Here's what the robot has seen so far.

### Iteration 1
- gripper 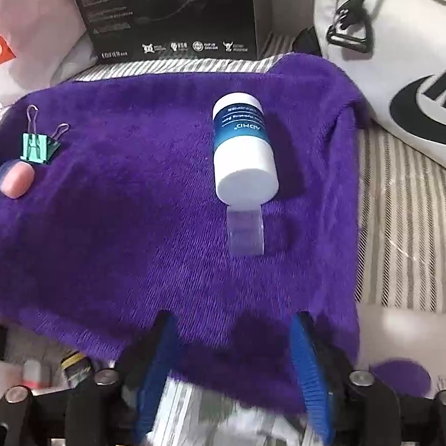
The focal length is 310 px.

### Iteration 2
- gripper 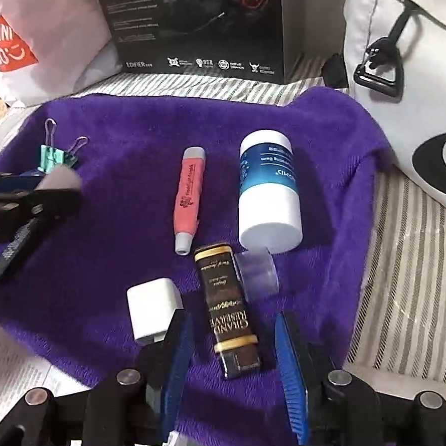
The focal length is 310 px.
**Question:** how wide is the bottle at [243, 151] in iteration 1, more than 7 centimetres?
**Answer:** No.

